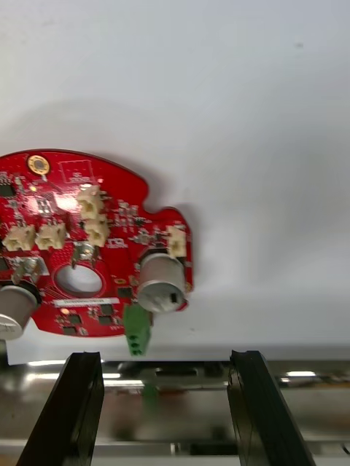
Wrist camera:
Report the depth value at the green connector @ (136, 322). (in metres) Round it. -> 0.12 metres
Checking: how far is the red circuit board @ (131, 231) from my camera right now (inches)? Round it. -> 4 inches
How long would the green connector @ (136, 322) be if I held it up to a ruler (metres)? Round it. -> 0.02 metres
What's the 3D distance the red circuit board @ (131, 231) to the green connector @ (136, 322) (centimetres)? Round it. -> 4 centimetres
